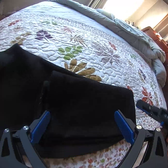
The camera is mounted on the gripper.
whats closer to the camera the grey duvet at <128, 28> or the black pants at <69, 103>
The black pants.
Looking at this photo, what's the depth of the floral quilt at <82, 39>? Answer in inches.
Around 12.2 inches.
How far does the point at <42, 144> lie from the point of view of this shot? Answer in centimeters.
Around 9.2 centimeters.
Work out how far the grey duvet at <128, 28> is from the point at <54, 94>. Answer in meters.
Around 1.032 meters.
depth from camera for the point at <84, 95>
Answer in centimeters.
Around 14.5 centimeters.
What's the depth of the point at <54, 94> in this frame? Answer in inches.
Around 4.8 inches.
